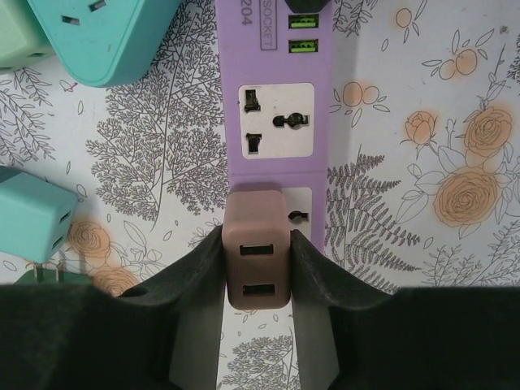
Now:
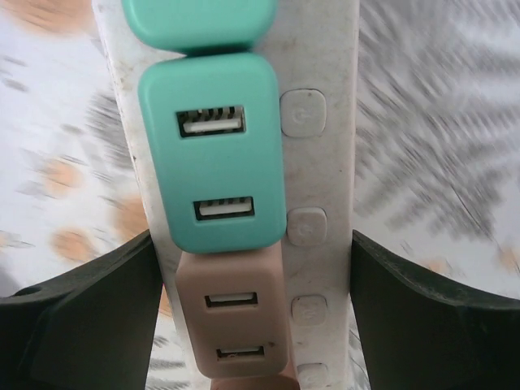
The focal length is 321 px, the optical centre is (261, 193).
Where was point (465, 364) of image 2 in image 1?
on the gripper
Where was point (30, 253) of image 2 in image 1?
[383, 119]
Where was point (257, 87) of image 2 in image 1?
out of view
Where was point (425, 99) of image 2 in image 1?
out of view
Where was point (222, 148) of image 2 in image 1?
out of view
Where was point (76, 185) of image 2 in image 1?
[467, 76]
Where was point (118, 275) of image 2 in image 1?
on the gripper
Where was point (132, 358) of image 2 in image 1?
on the gripper
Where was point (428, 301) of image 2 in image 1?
on the gripper
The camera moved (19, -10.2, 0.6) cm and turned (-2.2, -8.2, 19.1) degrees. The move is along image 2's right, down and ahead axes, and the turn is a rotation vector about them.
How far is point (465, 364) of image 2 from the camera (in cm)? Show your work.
Match in image 1: it moves with the camera, so can't triangulate
Depth by eye: about 6.3 cm
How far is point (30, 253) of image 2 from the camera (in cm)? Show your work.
Match in image 1: (383, 119)
Lens distortion: small
Corrected for the turn = (383, 119) rotated by (2.2, 8.2, -19.1) degrees = (404, 54)
Disparity in x = 404 - 30 = 374 px
Pixels from centre = 404 - 261 = 143 px
Depth = (focal length * move right - pixels from centre * move ahead) / disparity = (321 * 19 - 143 * 0.6) / 374 = (6099 - 85.8) / 374 = 6013.2 / 374 = 16.1 cm
